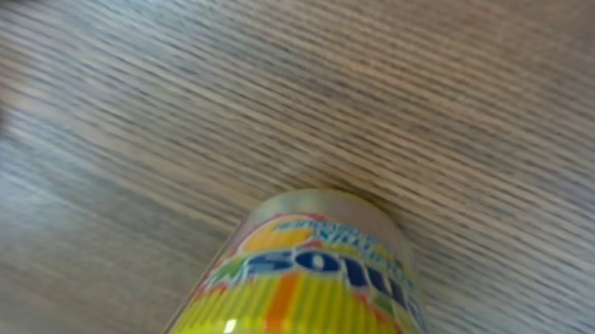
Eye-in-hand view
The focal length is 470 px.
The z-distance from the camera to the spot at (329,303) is 76 mm.
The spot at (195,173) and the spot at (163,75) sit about 31 mm from each other.
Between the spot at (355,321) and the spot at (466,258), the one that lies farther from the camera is the spot at (466,258).
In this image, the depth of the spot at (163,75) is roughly 137 mm.
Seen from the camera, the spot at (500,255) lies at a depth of 137 mm.
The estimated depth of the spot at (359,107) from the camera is 131 mm.
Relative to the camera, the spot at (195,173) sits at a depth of 144 mm.
